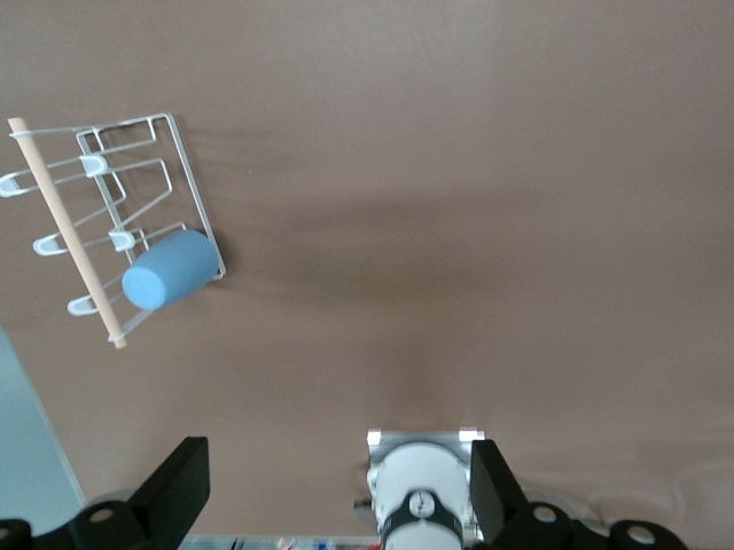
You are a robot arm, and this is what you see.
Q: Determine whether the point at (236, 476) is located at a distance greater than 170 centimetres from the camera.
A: nope
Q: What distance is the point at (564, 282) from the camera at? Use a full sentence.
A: The depth at the point at (564, 282) is 61.9 centimetres.
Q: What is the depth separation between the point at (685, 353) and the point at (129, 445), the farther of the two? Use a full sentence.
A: Along the depth axis, the point at (129, 445) lies beyond the point at (685, 353) by 15.7 centimetres.
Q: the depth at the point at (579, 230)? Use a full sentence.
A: The point at (579, 230) appears at a camera distance of 58.9 centimetres.
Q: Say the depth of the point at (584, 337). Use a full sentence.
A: The distance from the camera to the point at (584, 337) comes out to 65.1 centimetres.
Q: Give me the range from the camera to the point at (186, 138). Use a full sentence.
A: The depth of the point at (186, 138) is 57.8 centimetres.
